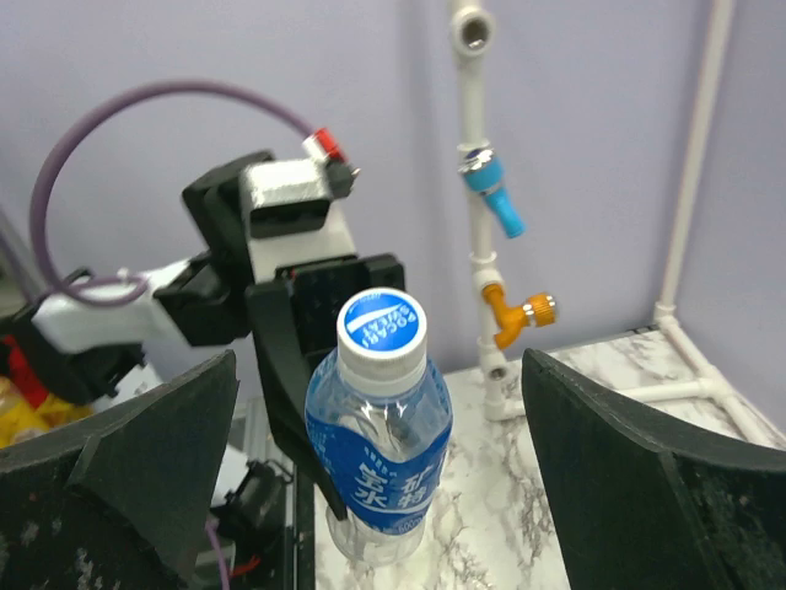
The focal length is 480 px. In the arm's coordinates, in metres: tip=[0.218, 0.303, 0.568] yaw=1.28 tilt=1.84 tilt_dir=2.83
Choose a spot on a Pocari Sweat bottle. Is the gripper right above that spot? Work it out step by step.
Pocari Sweat bottle: at (377, 402)
Where the gripper would land: (381, 380)
Gap right in the picture: about -0.004 m
Gap up in the picture: about 0.005 m (measured in the arm's xy plane; from this camera angle, the point appears below the landing spot)
Picture right, in the arm's axes = (cos(yaw), sin(yaw)) = (cos(1.28), sin(1.28)) = (0.287, 0.958)
Picture up, in the arm's axes = (-sin(yaw), cos(yaw)) = (-0.958, 0.287)
Move = gap right * picture right + gap up * picture up = -0.004 * (0.287, 0.958) + 0.005 * (-0.958, 0.287) = (-0.006, -0.002) m
New position = tip + move = (0.218, 0.303) + (-0.006, -0.002) = (0.212, 0.301) m
Distance to move = sqrt((-0.006)^2 + (-0.002)^2) = 0.006 m
Lined up (within 0.02 m)? 0.006 < 0.02, so yes
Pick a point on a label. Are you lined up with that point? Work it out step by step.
Label: at (381, 322)
Where the gripper would land: (381, 380)
Gap right in the picture: about 0.002 m
Gap up in the picture: about 0.012 m
Picture right, in the arm's axes = (cos(yaw), sin(yaw)) = (cos(1.28), sin(1.28)) = (0.287, 0.958)
Picture up, in the arm's axes = (-sin(yaw), cos(yaw)) = (-0.958, 0.287)
Move = gap right * picture right + gap up * picture up = 0.002 * (0.287, 0.958) + 0.012 * (-0.958, 0.287) = (-0.011, 0.005) m
New position = tip + move = (0.218, 0.303) + (-0.011, 0.005) = (0.207, 0.308) m
Distance to move = sqrt((-0.011)^2 + 0.005^2) = 0.012 m
Lined up (within 0.02 m)? 0.012 < 0.02, so yes
